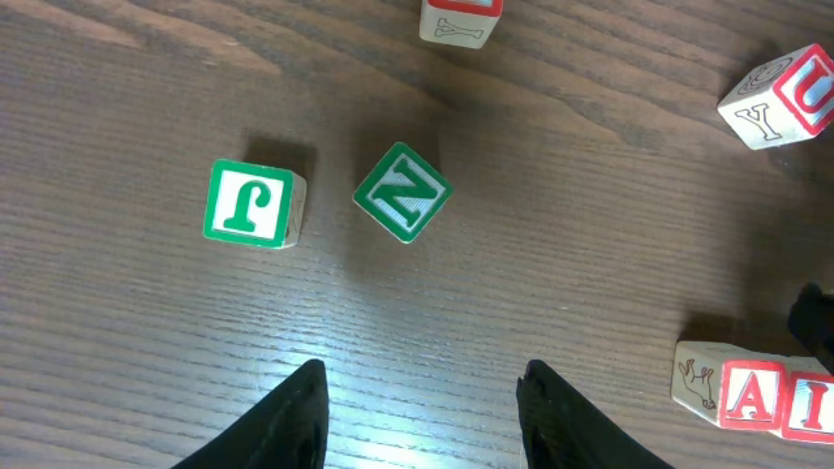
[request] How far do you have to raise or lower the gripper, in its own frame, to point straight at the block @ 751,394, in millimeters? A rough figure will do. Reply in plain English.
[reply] For the arm to point straight at the block @ 751,394, its up/down shift in the gripper's own frame is 68 millimeters down.
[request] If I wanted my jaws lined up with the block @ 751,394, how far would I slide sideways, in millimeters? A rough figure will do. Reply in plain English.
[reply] The off-center distance of the block @ 751,394 from the gripper centerline is 143 millimeters right.
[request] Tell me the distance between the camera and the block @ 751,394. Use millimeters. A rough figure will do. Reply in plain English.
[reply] The block @ 751,394 sits 180 millimeters from the camera.
